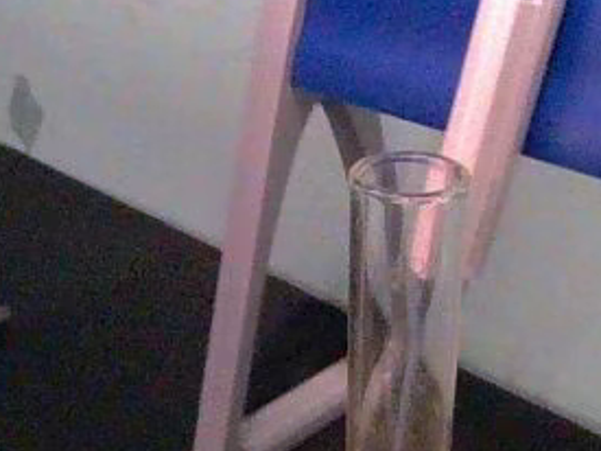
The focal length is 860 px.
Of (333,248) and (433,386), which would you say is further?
(333,248)

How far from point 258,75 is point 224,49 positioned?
0.775 feet

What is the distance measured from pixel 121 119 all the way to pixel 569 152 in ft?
1.657

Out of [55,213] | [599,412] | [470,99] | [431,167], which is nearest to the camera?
[431,167]

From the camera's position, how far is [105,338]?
1.858ft

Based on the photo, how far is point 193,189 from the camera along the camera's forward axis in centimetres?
69.1

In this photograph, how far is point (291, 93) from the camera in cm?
38.4

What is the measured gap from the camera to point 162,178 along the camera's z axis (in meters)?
0.717

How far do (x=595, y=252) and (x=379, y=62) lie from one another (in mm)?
174

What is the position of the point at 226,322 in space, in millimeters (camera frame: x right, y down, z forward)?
(-35, 46, 415)

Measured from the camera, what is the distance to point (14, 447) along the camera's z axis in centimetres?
47.2

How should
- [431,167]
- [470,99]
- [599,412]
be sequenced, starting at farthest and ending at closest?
[599,412]
[470,99]
[431,167]

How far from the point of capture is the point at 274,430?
463mm

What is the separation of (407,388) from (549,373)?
0.394m

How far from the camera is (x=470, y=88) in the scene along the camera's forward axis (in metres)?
0.283

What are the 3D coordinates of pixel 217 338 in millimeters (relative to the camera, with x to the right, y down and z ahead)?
(-40, 54, 420)

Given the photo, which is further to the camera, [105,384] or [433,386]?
[105,384]

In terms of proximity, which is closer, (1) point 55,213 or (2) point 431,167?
(2) point 431,167

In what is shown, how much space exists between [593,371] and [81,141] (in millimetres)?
506

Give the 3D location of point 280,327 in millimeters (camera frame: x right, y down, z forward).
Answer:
(-12, 67, 577)

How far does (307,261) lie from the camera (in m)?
0.614

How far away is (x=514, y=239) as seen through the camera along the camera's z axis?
476 mm

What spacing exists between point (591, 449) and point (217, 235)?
0.336 m
